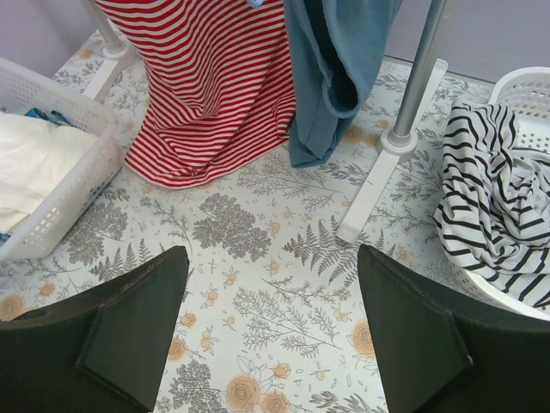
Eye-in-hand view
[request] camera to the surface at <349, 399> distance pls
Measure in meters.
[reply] Around 0.398 meters.
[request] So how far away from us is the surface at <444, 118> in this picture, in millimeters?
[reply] Around 552 millimeters.
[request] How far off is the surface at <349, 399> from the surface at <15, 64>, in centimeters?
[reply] Around 70.0 centimeters.
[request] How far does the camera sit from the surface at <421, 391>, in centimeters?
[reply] Around 8.5 centimeters.
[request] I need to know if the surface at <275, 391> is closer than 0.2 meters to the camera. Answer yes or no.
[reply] No.
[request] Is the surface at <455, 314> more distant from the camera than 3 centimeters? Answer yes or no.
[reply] Yes.
